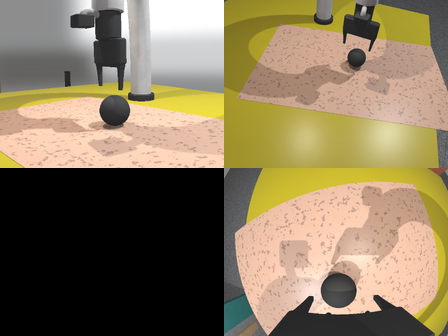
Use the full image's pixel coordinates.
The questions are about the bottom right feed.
please estimate depth for the ball seen at (338, 290)
Options: 9.1 centimeters | 6.0 centimeters | 21.4 centimeters | 14.0 centimeters
14.0 centimeters
Between the ball seen at (338, 290) and the spot at pixel (269, 198), how far is it?
Options: 14.8 centimeters | 30.8 centimeters | 21.3 centimeters
30.8 centimeters
how far apart the spot at pixel (426, 316) and the spot at pixel (377, 209)
Options: 84.7 centimeters | 44.6 centimeters
44.6 centimeters
Please report the distance between the lens and the spot at pixel (377, 209).
Options: 39.7 centimeters | 20.4 centimeters
20.4 centimeters
Please tell me the depth of the spot at pixel (260, 189) as seen from the camera.
Options: 37.5 centimeters | 21.2 centimeters
21.2 centimeters
